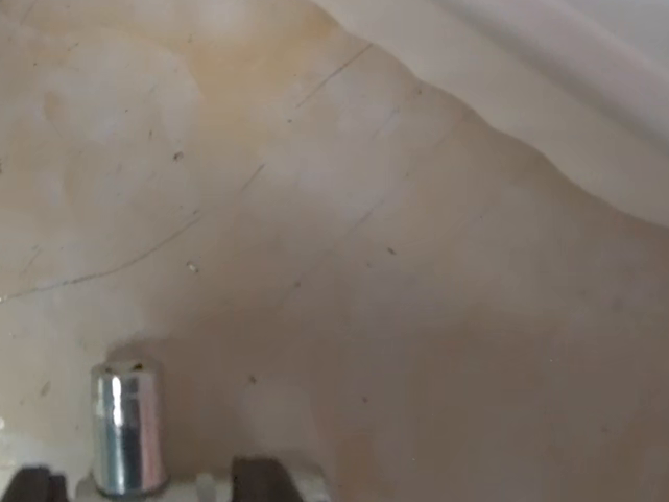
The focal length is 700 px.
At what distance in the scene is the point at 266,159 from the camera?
5.60 inches

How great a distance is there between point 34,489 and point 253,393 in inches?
2.24

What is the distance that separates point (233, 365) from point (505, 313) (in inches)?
2.13

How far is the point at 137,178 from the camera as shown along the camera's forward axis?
5.35 inches

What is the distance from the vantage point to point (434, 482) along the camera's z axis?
0.505ft

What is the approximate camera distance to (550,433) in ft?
0.521

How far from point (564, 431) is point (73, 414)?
95mm

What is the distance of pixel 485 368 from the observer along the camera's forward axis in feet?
0.509

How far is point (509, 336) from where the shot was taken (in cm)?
15.6

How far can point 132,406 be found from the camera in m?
0.133

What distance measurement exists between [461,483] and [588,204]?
5.7 centimetres

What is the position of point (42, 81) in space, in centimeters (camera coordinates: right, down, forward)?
(-5.8, -3.1, 13.0)

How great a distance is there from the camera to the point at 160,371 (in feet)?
0.456

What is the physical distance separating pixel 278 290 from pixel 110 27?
0.196 feet

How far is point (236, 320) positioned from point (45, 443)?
0.043 meters

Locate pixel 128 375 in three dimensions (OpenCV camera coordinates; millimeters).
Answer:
(-39, 22, 133)

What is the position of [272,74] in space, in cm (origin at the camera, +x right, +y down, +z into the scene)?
(-1.3, -3.3, 14.2)

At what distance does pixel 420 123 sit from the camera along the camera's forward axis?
0.150m
